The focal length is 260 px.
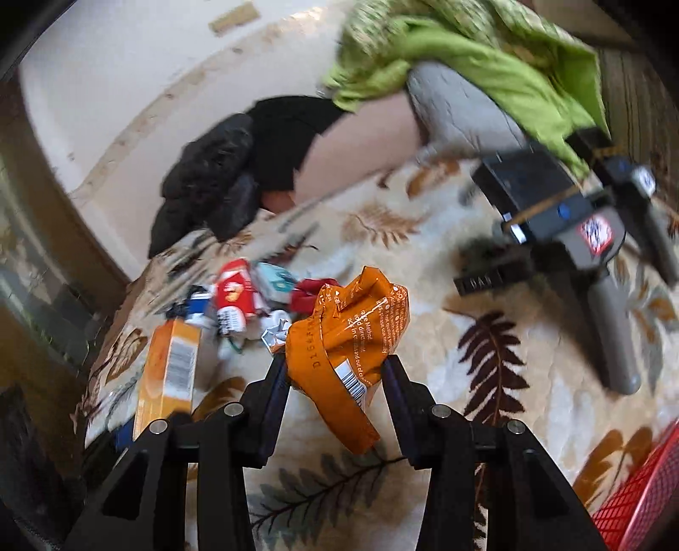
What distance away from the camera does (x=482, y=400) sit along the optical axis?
16.1 centimetres

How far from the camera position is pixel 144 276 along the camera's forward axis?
67.7 cm

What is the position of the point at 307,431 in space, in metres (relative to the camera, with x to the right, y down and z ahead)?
(-0.024, 0.118, 0.200)

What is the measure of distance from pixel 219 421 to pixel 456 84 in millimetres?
683

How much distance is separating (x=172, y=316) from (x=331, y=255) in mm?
272

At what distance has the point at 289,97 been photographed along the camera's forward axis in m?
0.664

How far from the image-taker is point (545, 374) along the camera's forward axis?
0.147 m

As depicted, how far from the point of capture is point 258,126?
60.7 cm

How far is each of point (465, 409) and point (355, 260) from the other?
23.8cm

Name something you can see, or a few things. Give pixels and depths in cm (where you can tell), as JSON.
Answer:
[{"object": "red basket", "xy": [636, 508]}, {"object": "crumpled orange wrapper", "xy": [348, 335], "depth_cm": 10.0}]

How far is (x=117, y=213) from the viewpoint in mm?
847

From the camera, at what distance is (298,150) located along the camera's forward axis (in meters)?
0.589

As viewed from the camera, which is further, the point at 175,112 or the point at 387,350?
the point at 175,112

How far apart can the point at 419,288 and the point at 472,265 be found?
0.069 metres

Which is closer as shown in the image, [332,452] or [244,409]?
[244,409]

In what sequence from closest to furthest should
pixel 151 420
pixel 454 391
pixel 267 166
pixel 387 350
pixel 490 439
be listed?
pixel 490 439
pixel 387 350
pixel 151 420
pixel 454 391
pixel 267 166

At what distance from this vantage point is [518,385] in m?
0.154

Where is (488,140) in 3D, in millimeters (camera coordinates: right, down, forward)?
(316, -314, 398)
